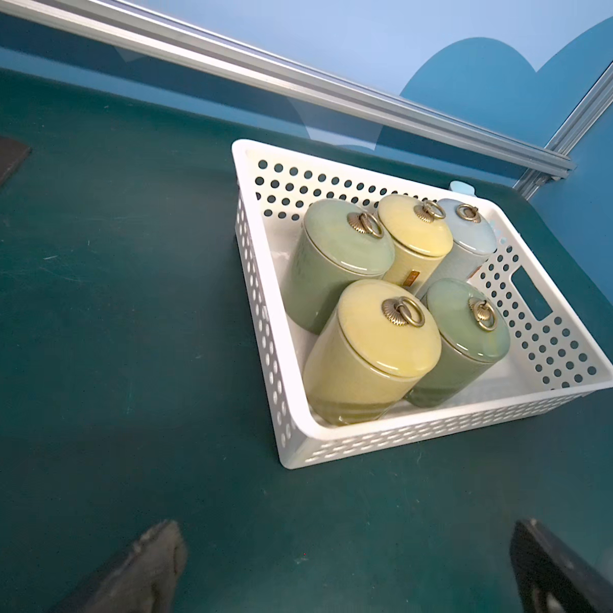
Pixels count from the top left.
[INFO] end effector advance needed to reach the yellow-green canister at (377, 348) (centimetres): 12.1
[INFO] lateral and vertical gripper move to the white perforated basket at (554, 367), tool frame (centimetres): right by 22.8, then down by 11.5
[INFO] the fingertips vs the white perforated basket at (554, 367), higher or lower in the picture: lower
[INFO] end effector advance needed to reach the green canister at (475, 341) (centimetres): 16.0
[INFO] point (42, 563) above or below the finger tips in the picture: below
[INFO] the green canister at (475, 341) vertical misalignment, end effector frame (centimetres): down by 3.1
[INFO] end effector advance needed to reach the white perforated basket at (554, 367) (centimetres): 26.0
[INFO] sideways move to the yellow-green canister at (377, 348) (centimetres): right by 1.7
